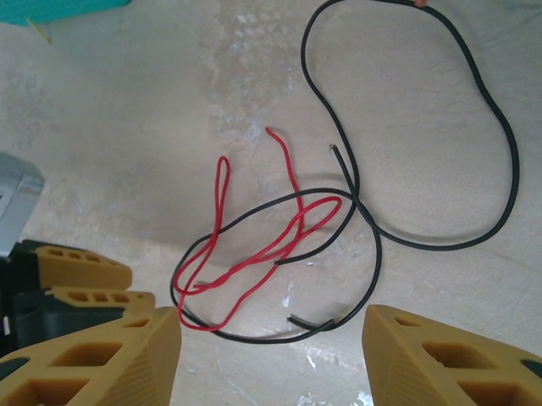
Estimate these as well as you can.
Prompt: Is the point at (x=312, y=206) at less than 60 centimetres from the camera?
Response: yes

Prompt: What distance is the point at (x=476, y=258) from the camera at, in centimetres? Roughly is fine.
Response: The camera is 19 centimetres from the point at (x=476, y=258).

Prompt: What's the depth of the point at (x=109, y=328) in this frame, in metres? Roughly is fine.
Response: Roughly 0.08 metres from the viewpoint.

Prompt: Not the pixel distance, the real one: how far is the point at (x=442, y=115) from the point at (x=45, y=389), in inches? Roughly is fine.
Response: Roughly 9 inches.

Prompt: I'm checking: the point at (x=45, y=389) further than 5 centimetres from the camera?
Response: yes

